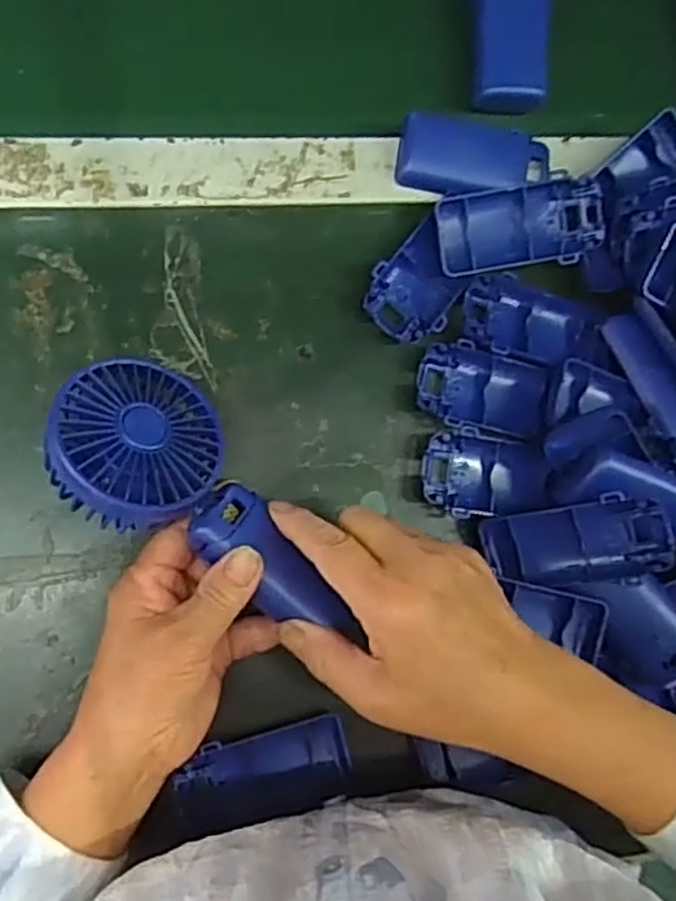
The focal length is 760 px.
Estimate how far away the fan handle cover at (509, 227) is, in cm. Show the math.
Endpoints: (437, 240), (604, 218)
Actual span ≈ 9.8 cm
Span in pixels = √((604 − 437)² + (240 − 218)²) = 168 px
Depth = focal length × actual span / span in pixels = 760 × 9.8 / 168 = 44.3 cm
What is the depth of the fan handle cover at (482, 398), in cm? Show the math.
Endpoints: (416, 375), (547, 401)
Actual span ≈ 7.9 cm
Span in pixels = √((547 − 416)² + (401 − 375)²) = 134 px
Depth = focal length × actual span / span in pixels = 760 × 7.9 / 134 = 44.8 cm
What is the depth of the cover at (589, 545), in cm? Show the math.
Endpoints: (484, 555), (671, 528)
Actual span ≈ 10.5 cm
Span in pixels = √((671 − 484)² + (555 − 528)²) = 189 px
Depth = focal length × actual span / span in pixels = 760 × 10.5 / 189 = 42.2 cm
